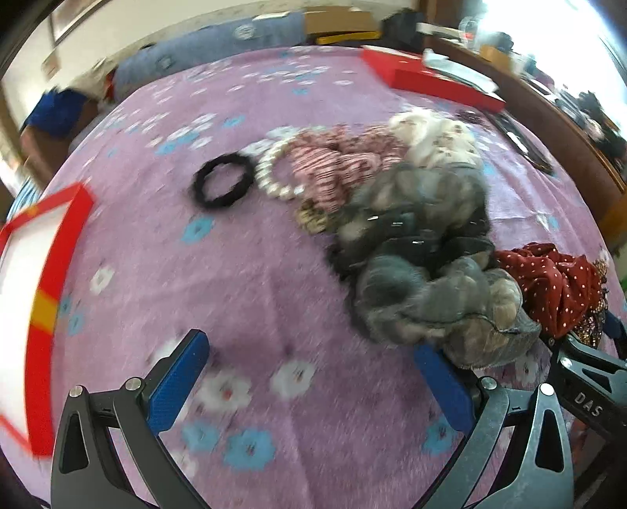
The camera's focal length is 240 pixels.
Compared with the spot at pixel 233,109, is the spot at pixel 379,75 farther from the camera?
yes

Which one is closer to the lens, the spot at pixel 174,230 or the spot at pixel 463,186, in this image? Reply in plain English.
The spot at pixel 463,186 sits closer.

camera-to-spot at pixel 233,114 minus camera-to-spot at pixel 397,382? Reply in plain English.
By about 13.1 cm.

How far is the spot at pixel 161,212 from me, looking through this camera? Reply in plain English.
The spot at pixel 161,212 sits about 15.8 cm away.

